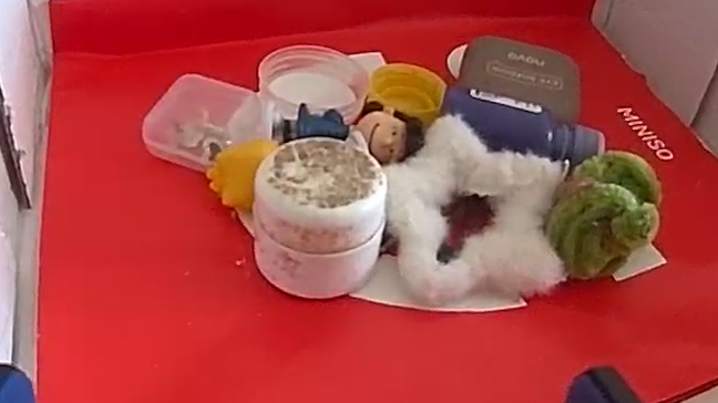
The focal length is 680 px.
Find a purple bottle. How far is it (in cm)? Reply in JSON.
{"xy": [521, 135], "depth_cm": 20.9}
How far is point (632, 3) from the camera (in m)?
0.288
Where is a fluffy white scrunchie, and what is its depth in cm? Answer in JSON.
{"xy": [477, 226], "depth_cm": 19.5}
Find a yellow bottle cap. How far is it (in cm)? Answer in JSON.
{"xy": [407, 88], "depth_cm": 25.3}
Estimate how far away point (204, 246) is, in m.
0.198
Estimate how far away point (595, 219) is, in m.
0.181
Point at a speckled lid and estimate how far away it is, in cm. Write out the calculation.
Pixel: (321, 215)
Opposite edges: (255, 194), (387, 194)
Span in the image = 387 - 255 = 132 px
Physical span: about 3.4 cm
Depth = focal length * physical span / span in the image = 680 * 3.4 / 132 = 17.5 cm
